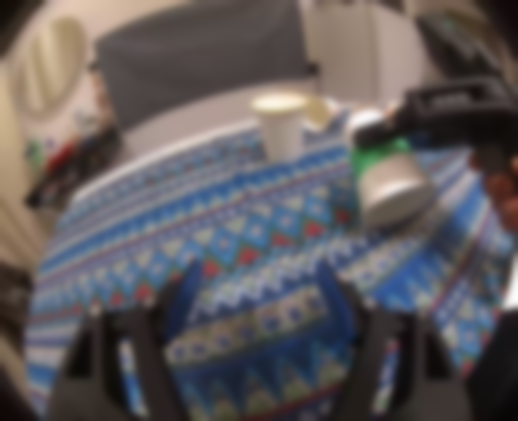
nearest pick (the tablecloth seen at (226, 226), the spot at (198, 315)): the spot at (198, 315)
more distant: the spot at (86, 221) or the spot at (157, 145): the spot at (157, 145)
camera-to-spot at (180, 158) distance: 36.2 centimeters
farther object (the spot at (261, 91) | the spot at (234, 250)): the spot at (261, 91)
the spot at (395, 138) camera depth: 11.2 centimeters
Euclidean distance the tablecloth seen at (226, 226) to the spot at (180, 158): 23.1 centimeters
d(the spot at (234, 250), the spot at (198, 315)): 7.1 centimeters
